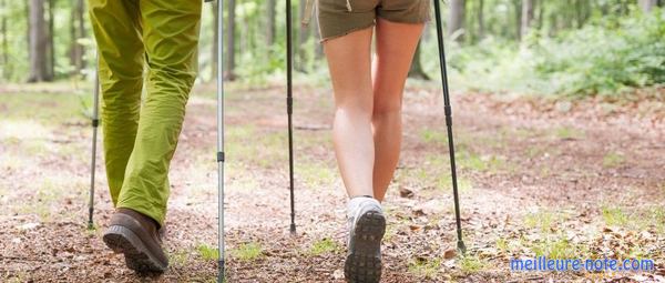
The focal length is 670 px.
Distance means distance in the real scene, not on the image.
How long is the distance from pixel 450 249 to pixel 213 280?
1.30m

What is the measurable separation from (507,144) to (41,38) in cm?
1645

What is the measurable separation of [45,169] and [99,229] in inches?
99.2

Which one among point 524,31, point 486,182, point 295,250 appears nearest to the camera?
point 295,250

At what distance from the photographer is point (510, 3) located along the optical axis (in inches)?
1857

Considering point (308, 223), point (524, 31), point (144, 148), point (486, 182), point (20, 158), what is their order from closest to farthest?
point (144, 148) < point (308, 223) < point (486, 182) < point (20, 158) < point (524, 31)

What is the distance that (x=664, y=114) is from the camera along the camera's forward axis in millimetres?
9234

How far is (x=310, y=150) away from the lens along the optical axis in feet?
25.1

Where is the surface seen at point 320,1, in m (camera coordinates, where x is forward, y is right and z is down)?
(2.99, -0.05, -0.63)

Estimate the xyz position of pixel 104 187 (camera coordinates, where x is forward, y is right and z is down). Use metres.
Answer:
(5.66, -1.94, 0.39)

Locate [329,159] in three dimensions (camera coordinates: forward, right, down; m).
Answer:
(7.09, -0.03, 0.19)

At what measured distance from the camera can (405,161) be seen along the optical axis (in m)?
6.86

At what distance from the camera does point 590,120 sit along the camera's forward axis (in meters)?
9.70

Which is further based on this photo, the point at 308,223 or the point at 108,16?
the point at 308,223

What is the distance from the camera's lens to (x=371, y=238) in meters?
2.68

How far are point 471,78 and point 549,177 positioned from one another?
30.9ft

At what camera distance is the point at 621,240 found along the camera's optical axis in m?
3.61

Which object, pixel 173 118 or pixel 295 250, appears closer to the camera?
pixel 173 118

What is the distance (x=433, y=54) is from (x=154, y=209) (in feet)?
56.2

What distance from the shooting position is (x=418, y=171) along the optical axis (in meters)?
6.28

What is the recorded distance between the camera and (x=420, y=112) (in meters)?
11.0

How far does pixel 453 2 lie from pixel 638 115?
9.26 metres

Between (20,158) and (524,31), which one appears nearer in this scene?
(20,158)
